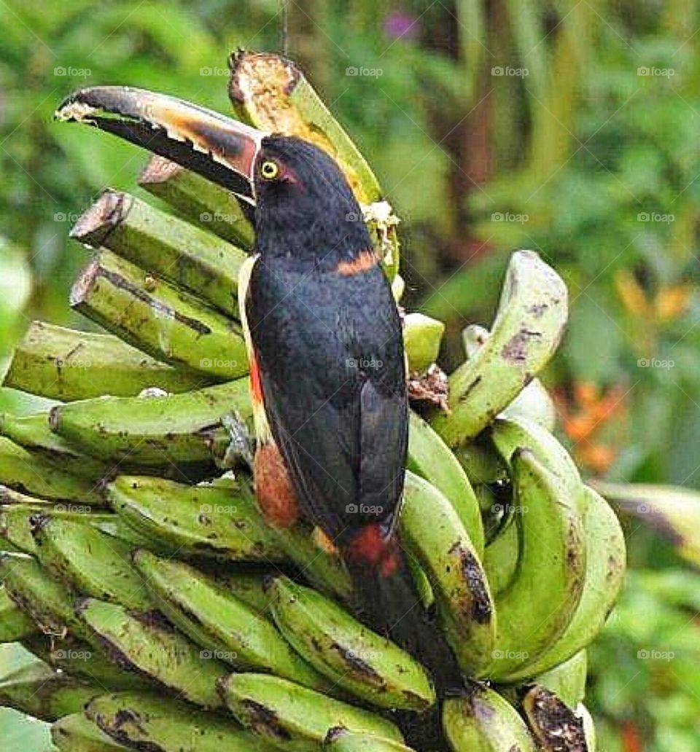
[INFO] the green banana located at <538, 569> width: 3 cm
[INFO] the collared aracari width: 8 cm
[INFO] the collared aracari located at <305, 344> to the green banana located at <538, 569> dist: 17 cm
